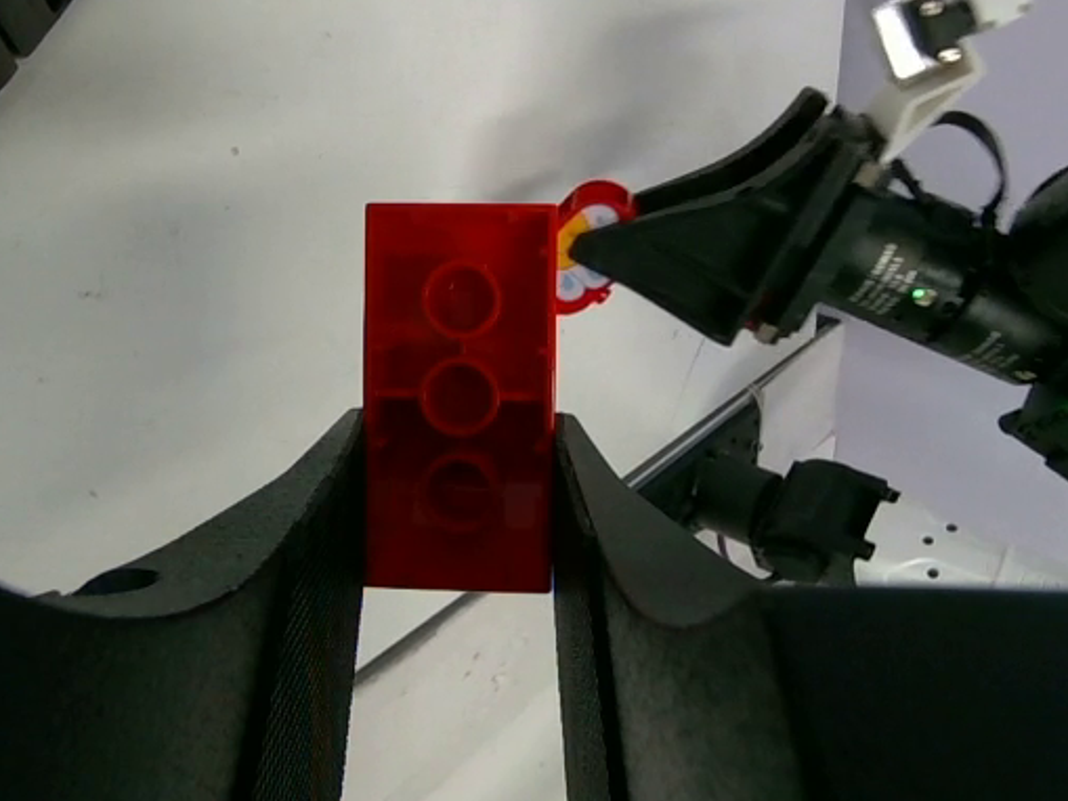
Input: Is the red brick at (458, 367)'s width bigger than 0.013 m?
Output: Yes
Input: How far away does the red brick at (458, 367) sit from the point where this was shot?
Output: ~0.129 m
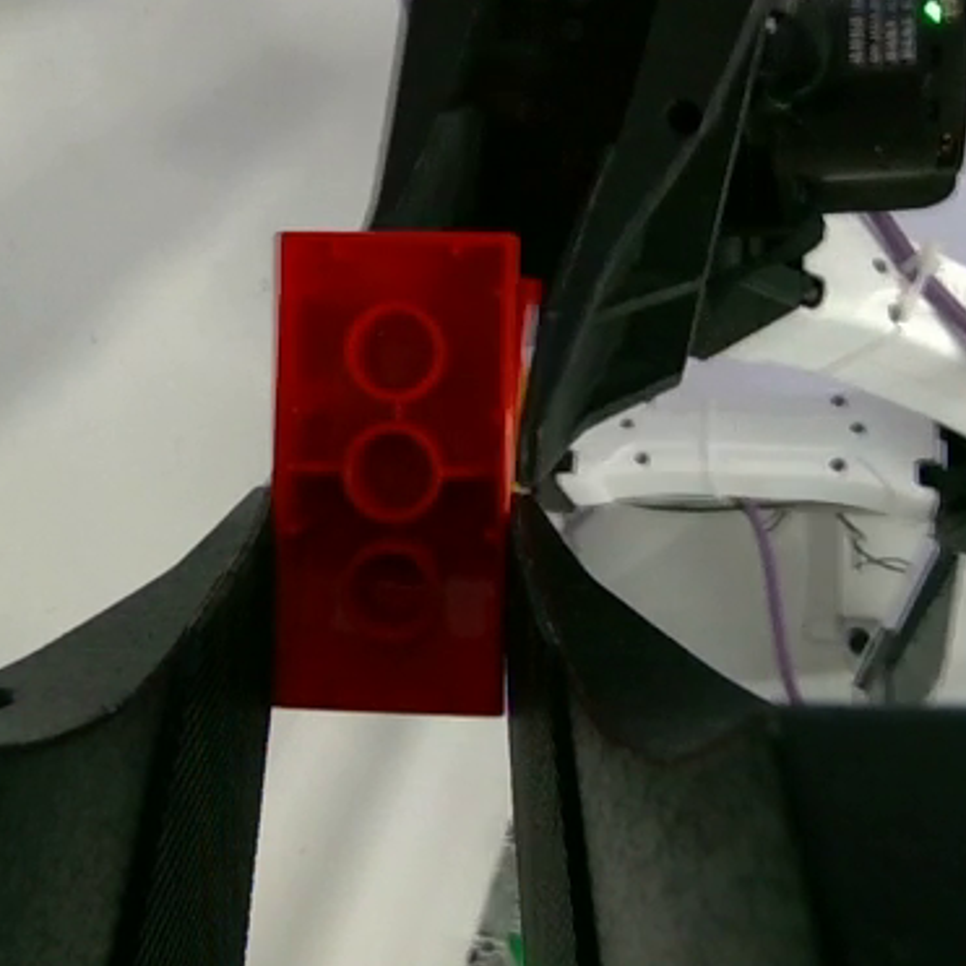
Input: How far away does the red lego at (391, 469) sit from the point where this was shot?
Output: ~0.131 m
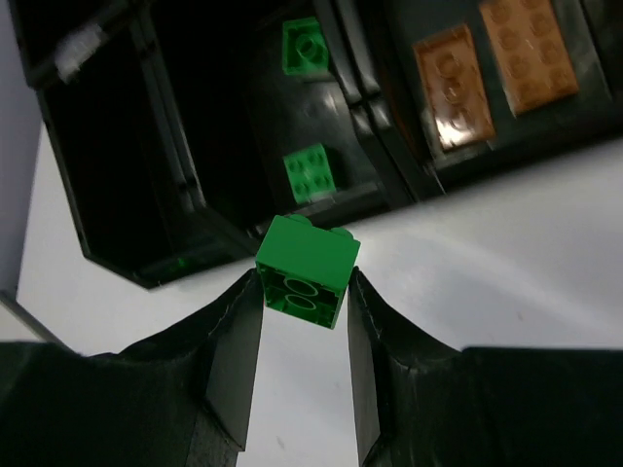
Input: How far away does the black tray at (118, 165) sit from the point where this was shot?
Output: ~0.327 m
